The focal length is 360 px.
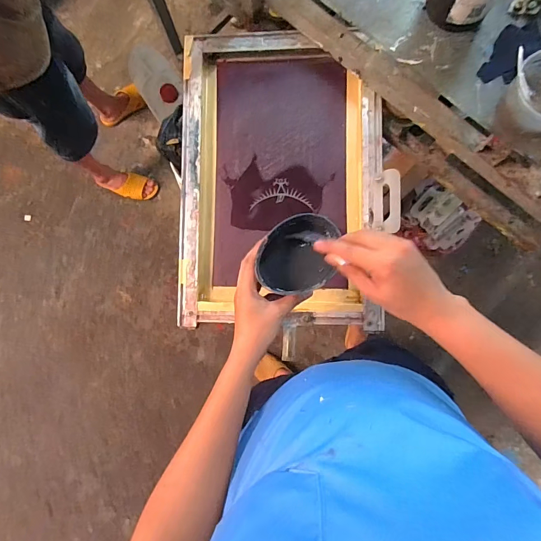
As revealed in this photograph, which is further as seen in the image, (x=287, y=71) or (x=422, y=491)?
(x=287, y=71)

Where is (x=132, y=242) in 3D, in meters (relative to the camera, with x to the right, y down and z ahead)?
(-0.529, -0.108, 1.401)

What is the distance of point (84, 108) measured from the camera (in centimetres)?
100.0

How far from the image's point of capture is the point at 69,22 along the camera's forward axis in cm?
146.3

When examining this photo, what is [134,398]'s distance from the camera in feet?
4.445

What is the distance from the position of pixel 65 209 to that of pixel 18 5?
77.9 centimetres

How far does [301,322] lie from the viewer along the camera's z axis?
0.686 metres

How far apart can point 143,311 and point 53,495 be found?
688 millimetres

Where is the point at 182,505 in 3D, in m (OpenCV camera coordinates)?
(-0.094, 0.250, 0.395)

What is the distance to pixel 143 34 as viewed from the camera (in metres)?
1.453

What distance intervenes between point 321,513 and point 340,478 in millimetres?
31

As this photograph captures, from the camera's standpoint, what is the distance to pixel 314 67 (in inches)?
28.56

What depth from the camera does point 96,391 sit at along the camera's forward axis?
1.347m

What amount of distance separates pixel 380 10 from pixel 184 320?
0.657 meters

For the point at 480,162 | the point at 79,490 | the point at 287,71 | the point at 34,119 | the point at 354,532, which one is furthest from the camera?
the point at 79,490

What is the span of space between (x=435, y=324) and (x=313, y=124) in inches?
19.73

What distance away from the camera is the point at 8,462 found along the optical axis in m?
1.298

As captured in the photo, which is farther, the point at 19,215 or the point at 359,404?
the point at 19,215

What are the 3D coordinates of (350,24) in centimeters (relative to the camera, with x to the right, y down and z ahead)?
(13.7, -41.9, 60.4)

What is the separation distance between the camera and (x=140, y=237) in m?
1.399

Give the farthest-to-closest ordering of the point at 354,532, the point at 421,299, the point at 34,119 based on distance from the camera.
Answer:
the point at 34,119
the point at 421,299
the point at 354,532

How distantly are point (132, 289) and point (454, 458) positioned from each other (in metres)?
1.300

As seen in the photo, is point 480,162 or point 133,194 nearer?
point 480,162
